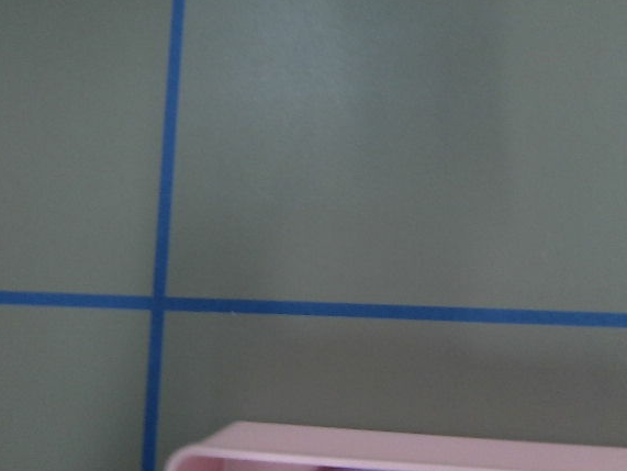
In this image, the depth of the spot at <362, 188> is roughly 37 cm.
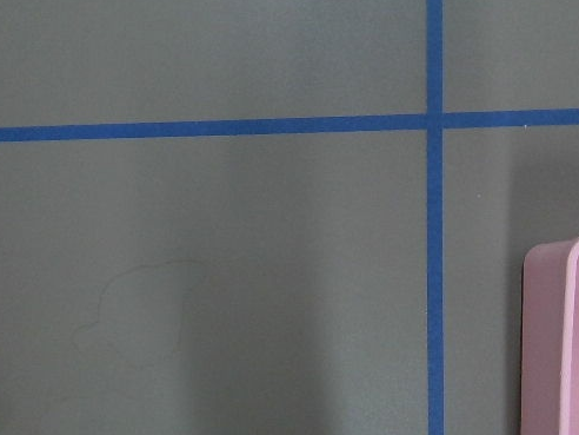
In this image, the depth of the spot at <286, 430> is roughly 36 cm.
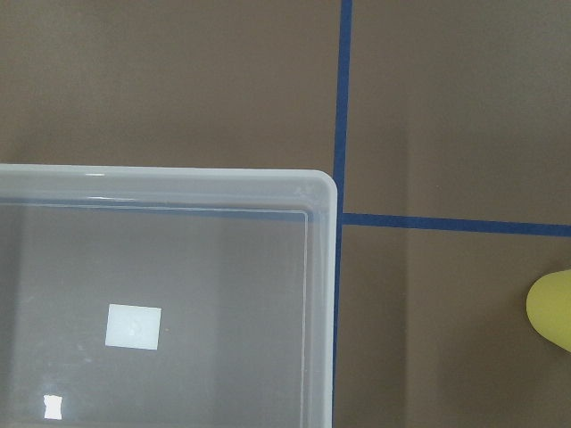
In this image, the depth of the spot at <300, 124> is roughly 37 cm.
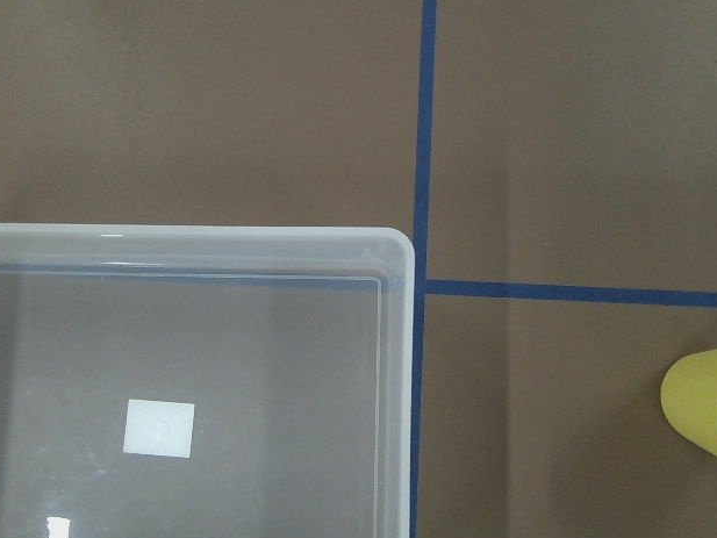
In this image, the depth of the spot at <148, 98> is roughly 39 cm.
